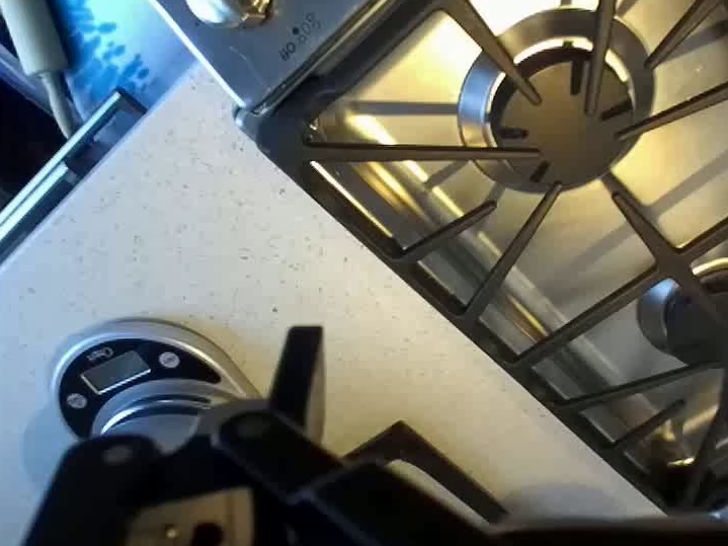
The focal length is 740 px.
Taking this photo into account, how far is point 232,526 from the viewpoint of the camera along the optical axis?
0.12 metres

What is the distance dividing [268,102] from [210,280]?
157mm

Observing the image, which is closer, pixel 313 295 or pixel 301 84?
pixel 301 84

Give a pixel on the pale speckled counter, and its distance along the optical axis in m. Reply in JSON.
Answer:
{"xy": [173, 271], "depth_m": 0.563}

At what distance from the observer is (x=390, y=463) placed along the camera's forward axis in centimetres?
64.4

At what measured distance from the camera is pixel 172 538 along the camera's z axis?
11.2 cm

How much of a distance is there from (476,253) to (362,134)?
0.419 ft

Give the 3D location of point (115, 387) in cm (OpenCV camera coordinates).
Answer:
(-19.8, 9.1, 59.7)

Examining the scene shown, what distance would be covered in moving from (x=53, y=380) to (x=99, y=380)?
43mm

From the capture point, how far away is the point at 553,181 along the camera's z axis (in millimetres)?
528

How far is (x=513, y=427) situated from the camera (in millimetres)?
644

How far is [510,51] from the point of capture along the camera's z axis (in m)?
0.49

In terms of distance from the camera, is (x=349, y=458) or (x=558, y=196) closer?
(x=558, y=196)

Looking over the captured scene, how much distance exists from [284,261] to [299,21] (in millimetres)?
181

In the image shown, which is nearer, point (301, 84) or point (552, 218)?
point (301, 84)

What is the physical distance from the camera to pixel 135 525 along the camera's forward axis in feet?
0.32

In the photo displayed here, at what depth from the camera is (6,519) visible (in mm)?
720

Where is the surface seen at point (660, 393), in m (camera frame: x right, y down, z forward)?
(0.254, 0.103, 0.631)
